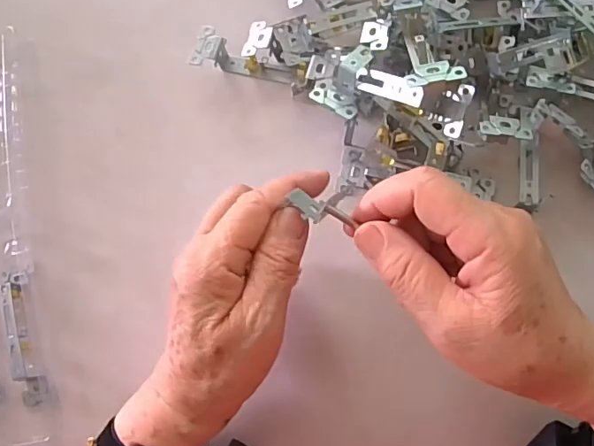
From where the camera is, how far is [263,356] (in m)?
0.267

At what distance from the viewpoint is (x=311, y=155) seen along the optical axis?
374 millimetres

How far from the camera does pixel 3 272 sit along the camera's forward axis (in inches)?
15.01

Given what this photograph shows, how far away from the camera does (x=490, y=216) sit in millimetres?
229

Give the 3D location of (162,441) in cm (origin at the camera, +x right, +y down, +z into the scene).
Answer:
(-7.4, 11.8, 27.3)

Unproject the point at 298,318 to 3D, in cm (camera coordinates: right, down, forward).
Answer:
(0.1, 6.2, 35.4)

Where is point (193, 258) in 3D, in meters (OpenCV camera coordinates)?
(-0.052, 0.018, 0.272)

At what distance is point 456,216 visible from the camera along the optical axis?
233 mm

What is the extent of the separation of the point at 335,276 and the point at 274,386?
84 mm

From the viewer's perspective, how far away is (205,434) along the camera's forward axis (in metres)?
0.279

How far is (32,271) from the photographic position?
1.257ft

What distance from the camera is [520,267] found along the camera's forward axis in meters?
0.223

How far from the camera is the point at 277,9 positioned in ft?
1.337
